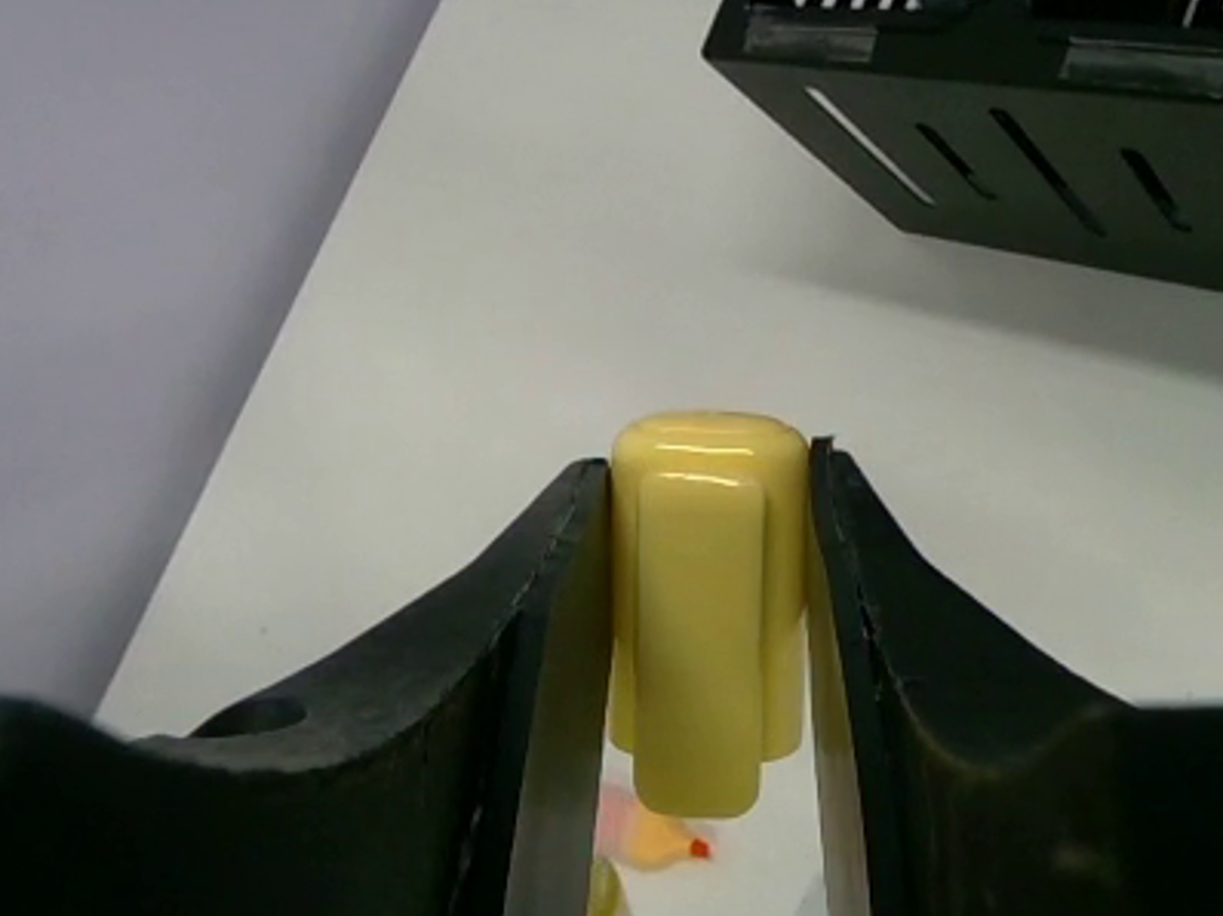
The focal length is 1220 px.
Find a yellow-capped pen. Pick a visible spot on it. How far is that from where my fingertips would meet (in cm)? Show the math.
Where the fingertips would meet: at (712, 485), depth: about 14.9 cm
Yellow-capped pen: at (711, 487), depth: about 13.5 cm
Forward = object depth - fingertip depth = 13.5 - 14.9 = -1.4 cm
Right of the fingertips: about 0.0 cm
Down from the fingertips: about -0.2 cm
Distance = sqrt(forward^2 + right^2 + down^2) = sqrt((-1.4)^2 + 0.0^2 + (-0.2)^2) = 1.4 cm
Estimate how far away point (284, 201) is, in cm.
67.5
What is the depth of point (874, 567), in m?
0.106
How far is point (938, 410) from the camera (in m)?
0.415
